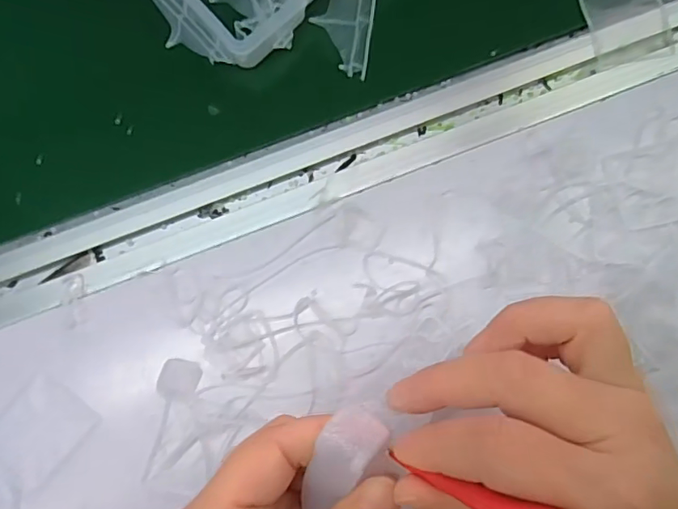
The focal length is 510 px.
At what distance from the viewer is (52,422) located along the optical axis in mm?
281

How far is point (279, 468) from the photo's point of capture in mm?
170

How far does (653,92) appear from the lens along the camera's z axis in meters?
0.28

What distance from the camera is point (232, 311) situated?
27.9cm

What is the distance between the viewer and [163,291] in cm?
28.7

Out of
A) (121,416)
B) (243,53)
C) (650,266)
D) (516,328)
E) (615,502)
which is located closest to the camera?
(615,502)

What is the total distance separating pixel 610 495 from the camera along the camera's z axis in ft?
0.42

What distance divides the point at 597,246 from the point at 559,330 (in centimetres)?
12.7

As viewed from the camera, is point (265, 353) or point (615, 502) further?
point (265, 353)

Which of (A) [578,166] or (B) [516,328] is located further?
(A) [578,166]

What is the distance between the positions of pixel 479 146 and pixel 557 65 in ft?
0.23

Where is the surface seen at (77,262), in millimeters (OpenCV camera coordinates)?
(-145, 6, 303)

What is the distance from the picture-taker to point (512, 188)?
0.28m

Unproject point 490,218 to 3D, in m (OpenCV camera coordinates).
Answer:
(0.083, -0.019, 0.273)

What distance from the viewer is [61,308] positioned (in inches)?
11.40

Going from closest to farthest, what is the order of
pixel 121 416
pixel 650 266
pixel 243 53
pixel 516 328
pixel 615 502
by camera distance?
1. pixel 615 502
2. pixel 516 328
3. pixel 650 266
4. pixel 121 416
5. pixel 243 53

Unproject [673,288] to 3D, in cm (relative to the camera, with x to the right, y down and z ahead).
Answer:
(17.1, 1.7, 24.7)

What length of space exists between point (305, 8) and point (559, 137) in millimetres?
166

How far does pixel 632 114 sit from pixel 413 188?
129 millimetres

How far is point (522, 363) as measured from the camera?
0.497ft

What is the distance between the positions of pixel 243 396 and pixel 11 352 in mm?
128

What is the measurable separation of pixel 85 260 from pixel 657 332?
31.0cm

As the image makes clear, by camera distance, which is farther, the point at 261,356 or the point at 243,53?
the point at 243,53
